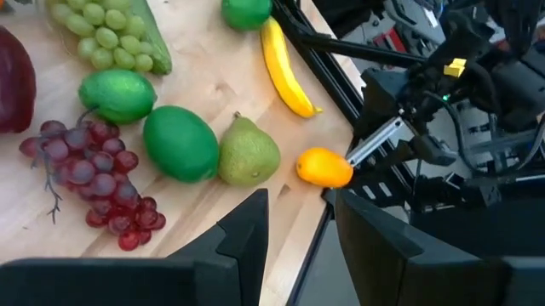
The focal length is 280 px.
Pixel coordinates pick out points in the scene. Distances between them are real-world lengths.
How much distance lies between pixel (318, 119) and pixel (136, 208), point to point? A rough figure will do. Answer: 15 inches
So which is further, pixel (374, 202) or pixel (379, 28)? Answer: pixel (379, 28)
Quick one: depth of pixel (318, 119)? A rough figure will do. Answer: 21 inches
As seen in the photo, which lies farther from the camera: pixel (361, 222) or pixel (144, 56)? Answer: pixel (144, 56)
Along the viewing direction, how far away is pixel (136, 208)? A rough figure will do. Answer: 9 inches
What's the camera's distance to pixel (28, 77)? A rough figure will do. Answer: 8 inches
